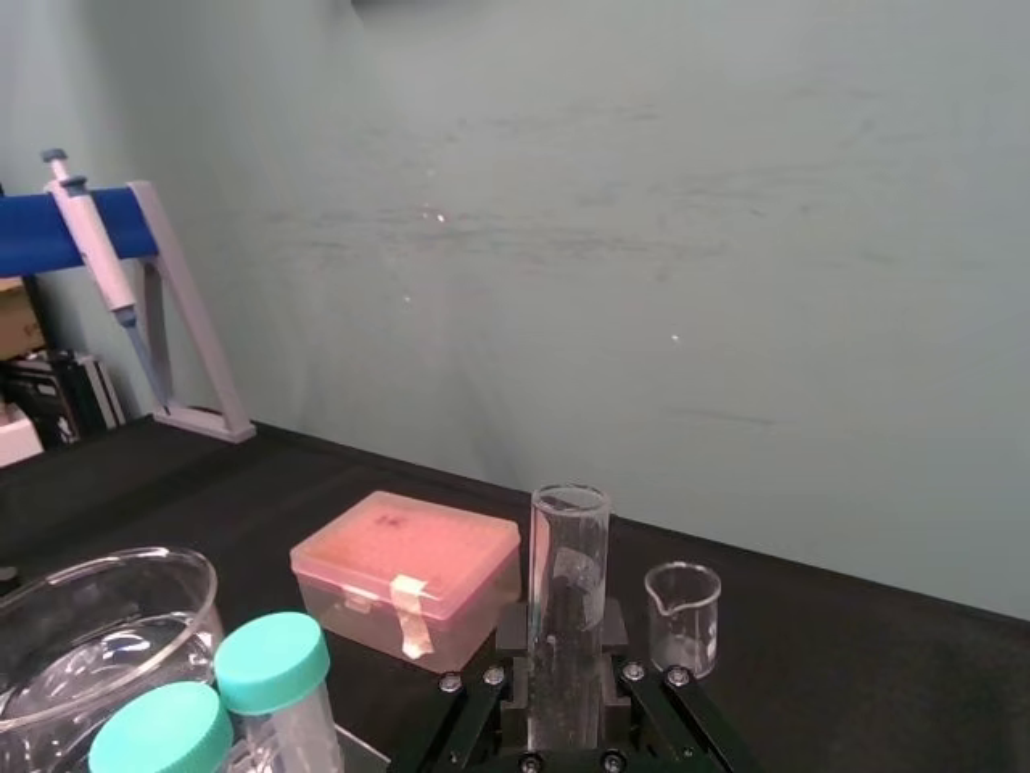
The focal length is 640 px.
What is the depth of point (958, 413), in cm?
58.7
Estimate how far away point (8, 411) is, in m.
1.54
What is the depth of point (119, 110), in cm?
116.3
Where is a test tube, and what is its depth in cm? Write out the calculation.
Position in the image: (274, 661)
Endpoints: (225, 703), (326, 690)
Span in pixels = sqrt((326 - 225)^2 + (703 - 690)^2) = 102 px
True span: about 3.1 cm
Depth = focal length * true span / span in pixels = 640 * 3.1 / 102 = 19.5 cm
